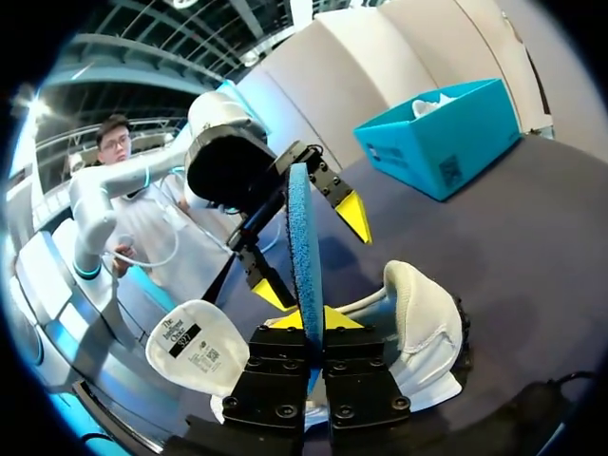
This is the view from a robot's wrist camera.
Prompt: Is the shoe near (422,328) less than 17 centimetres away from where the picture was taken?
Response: yes

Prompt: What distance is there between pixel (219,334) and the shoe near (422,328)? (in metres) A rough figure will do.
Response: approx. 0.14 metres

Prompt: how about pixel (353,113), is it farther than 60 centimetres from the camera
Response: yes

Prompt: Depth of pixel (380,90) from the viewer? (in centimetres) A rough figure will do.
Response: approx. 119 centimetres

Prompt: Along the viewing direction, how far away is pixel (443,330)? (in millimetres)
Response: approx. 81 millimetres

